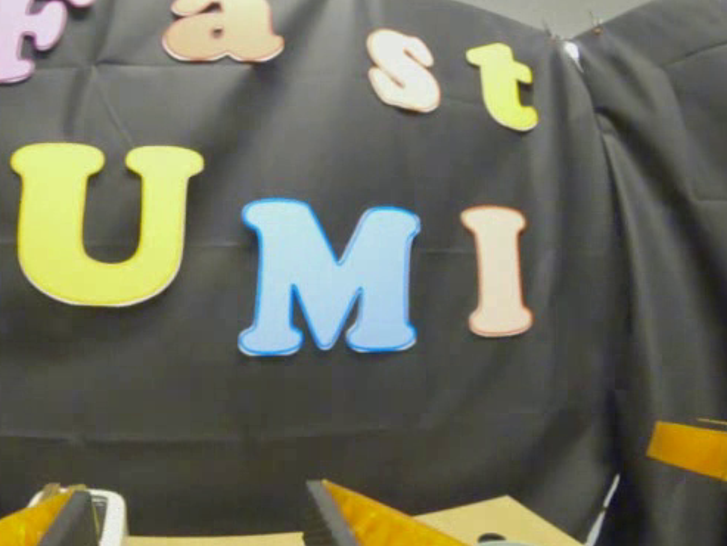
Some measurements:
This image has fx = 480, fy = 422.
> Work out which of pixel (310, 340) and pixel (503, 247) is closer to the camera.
It looks like pixel (310, 340) is nearer.
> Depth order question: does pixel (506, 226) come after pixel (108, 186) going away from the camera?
yes
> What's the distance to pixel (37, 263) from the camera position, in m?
Looks like 0.700 metres.
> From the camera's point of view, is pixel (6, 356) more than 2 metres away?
no
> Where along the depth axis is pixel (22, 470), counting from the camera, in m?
I'd estimate 0.661 metres.
